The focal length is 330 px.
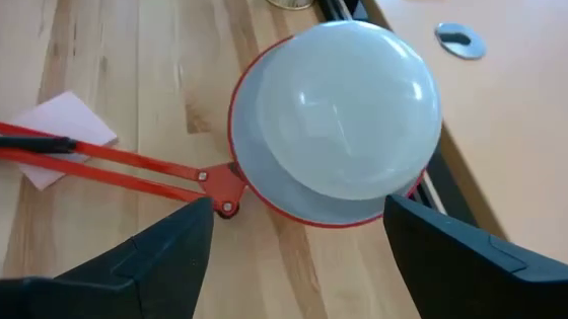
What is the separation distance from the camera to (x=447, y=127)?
1.251 feet

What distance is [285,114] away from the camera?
168 mm

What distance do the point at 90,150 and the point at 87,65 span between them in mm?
126

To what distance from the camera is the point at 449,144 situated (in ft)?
1.23

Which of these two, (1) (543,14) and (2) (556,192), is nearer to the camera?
(2) (556,192)

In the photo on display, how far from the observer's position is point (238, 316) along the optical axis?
0.25 meters

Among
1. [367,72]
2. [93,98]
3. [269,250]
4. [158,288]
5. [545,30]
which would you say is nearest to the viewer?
[158,288]

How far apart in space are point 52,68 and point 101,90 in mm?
61

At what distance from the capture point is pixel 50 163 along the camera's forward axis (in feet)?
0.90

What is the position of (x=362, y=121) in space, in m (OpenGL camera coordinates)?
(0.039, 0.019, -0.164)

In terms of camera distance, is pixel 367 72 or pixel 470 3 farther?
pixel 470 3

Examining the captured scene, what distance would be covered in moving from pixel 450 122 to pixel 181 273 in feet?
1.26

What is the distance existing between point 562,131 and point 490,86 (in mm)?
99

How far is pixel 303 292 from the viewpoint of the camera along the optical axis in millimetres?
268

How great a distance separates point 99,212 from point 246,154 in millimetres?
162

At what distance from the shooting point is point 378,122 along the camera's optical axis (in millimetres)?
165

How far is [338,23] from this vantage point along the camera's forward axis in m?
0.18

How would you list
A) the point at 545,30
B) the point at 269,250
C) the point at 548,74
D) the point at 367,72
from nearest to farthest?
the point at 367,72
the point at 269,250
the point at 548,74
the point at 545,30

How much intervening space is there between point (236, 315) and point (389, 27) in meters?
0.41

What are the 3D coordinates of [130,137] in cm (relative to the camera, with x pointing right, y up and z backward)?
(-14.8, 2.1, -31.4)

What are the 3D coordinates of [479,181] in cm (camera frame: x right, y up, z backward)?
(20.4, -2.3, -34.7)

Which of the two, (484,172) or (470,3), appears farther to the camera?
(470,3)

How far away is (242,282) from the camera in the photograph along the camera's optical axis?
0.868ft
